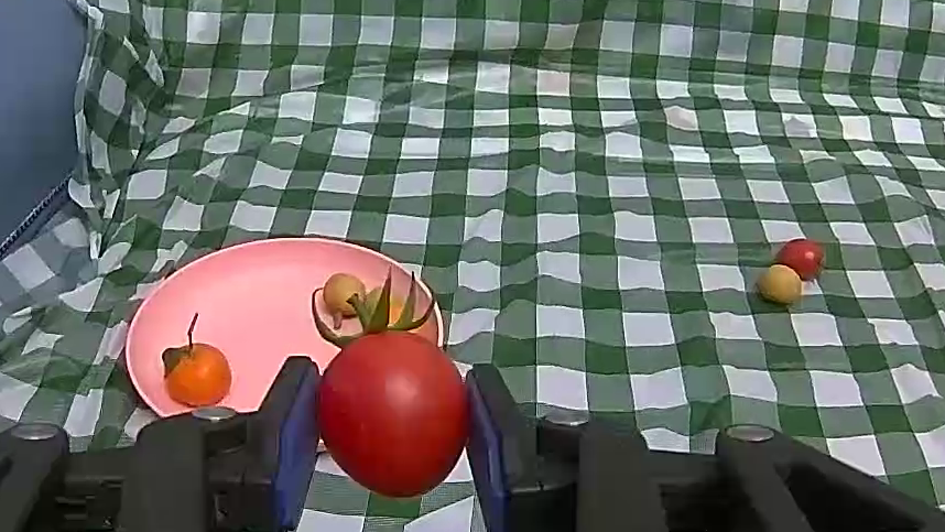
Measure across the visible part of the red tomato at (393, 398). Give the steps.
Real size ≈ 2.8 cm
Edge pixels: (393, 332), (393, 496)
Size in the image = 496 − 332 = 164 px
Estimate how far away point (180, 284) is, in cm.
55.3
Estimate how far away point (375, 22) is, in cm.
80.7
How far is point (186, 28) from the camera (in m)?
0.795
